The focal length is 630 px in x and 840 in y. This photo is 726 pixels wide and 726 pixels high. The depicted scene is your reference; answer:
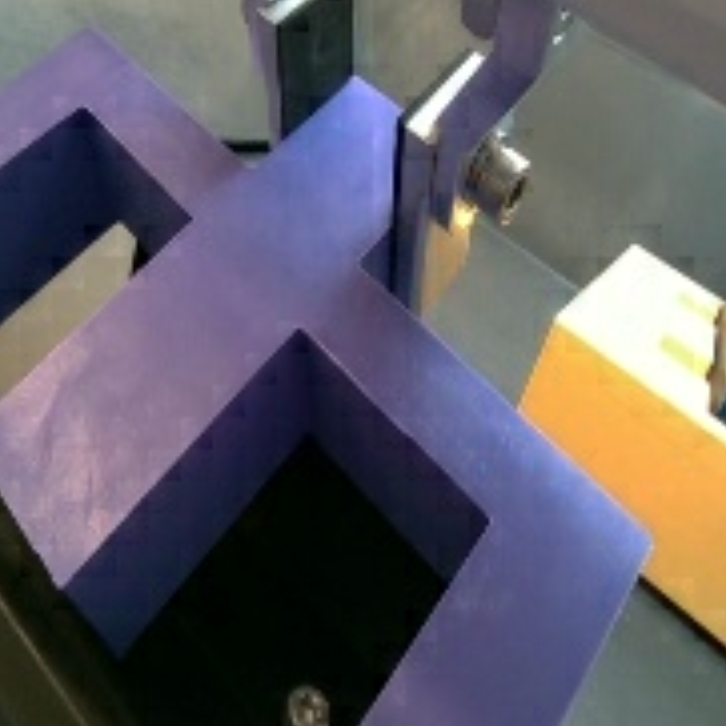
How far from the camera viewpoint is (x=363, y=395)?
0.362 ft

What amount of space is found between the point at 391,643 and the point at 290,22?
0.357ft

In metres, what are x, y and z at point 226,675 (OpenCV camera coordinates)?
(-0.030, 0.052, 0.137)

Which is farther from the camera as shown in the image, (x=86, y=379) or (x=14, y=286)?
(x=14, y=286)

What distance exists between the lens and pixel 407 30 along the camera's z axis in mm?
570

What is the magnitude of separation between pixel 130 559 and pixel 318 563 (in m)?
0.062

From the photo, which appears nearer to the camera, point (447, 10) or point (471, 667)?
point (471, 667)

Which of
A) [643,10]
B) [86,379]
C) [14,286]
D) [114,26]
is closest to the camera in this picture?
[643,10]

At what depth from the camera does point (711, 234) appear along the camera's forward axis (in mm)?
483

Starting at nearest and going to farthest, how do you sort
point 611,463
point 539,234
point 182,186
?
1. point 182,186
2. point 611,463
3. point 539,234

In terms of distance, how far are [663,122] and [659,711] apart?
0.389 m

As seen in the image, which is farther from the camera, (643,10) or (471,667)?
(471,667)

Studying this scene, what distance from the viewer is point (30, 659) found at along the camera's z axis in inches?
3.45

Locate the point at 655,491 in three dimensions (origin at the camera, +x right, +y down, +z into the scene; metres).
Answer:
(0.109, 0.036, 0.238)

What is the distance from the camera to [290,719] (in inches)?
5.11

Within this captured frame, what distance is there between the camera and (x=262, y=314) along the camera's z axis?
0.116 metres

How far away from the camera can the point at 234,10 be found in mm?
442

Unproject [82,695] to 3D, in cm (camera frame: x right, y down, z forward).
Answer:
(-4.5, 4.0, 9.7)

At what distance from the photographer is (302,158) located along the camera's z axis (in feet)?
0.441

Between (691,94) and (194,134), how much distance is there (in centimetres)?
46.1

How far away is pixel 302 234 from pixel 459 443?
4.5 cm

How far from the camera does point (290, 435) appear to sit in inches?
5.21

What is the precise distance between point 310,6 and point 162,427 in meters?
0.072
